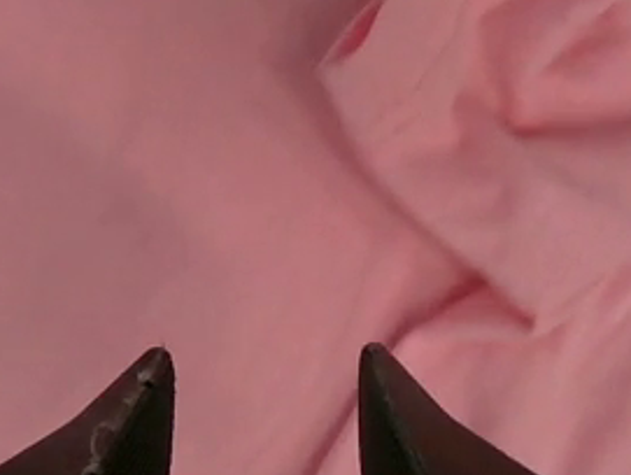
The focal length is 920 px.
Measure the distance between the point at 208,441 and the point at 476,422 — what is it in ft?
0.224

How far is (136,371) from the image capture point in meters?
0.134

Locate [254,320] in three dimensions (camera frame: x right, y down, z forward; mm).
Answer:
(-15, 20, 223)

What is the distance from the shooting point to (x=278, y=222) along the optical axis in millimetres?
218

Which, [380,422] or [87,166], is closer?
[380,422]

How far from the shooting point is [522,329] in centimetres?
22.9

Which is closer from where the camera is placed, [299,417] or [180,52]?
[180,52]

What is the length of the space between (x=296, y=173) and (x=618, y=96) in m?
0.077

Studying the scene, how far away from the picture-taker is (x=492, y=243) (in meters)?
0.223

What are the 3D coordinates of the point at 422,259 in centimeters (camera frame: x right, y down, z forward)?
(2.6, 0.5, 22.4)

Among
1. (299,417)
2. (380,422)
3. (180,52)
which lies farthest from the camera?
(299,417)

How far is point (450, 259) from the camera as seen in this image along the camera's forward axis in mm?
224

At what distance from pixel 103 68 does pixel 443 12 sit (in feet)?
0.255

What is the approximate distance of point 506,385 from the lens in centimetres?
23.2

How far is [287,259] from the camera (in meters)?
0.220

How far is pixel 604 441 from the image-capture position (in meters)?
0.238

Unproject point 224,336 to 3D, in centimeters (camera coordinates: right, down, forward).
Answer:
(-2.3, 2.4, 22.4)

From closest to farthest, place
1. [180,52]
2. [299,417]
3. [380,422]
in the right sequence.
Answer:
[380,422]
[180,52]
[299,417]

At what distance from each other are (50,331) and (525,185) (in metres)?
0.119

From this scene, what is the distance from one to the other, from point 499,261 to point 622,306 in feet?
0.111

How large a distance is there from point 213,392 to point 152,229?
0.044m

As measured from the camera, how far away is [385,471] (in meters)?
0.116
